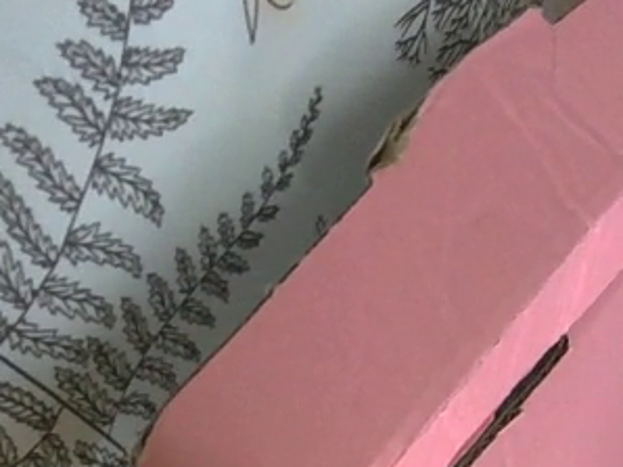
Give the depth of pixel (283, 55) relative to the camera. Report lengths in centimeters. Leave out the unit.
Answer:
9.6
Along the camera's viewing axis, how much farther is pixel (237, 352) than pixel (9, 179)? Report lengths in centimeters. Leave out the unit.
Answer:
2.0
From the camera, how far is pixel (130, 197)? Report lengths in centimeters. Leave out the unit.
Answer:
8.4
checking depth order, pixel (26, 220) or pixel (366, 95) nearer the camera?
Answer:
pixel (26, 220)
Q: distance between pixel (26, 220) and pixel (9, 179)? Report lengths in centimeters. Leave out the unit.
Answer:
0.5
